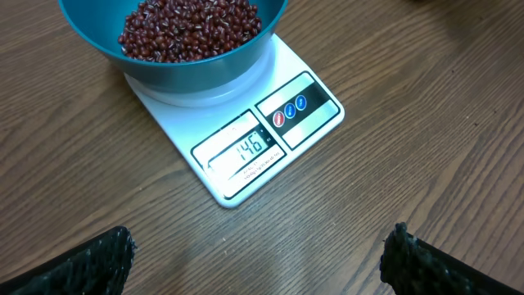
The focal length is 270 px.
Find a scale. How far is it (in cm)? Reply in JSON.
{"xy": [242, 126], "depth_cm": 24.3}
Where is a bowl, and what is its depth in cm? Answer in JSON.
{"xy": [95, 16], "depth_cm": 20.8}
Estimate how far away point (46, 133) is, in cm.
24.9
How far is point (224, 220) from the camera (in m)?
0.23
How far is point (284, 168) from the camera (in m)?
0.24
